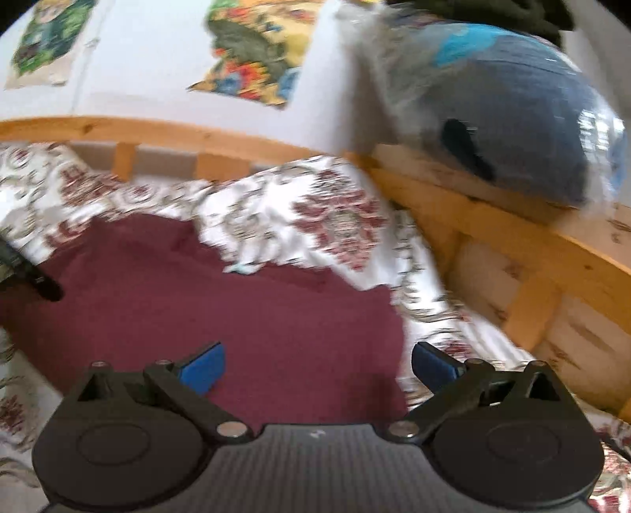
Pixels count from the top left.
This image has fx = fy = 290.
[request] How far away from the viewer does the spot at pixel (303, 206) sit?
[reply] Its depth is about 42.9 cm.
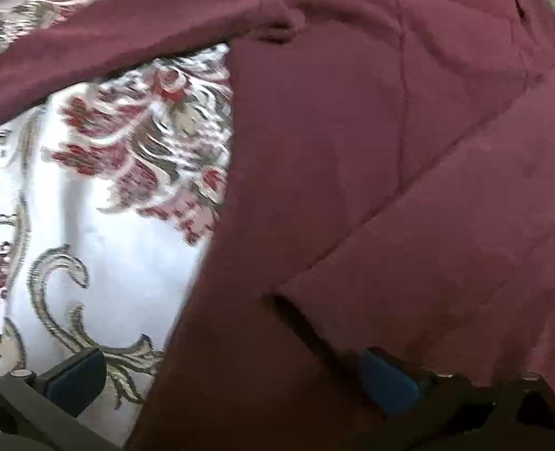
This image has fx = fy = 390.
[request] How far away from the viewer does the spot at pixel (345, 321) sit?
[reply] Its depth is about 16.7 cm.
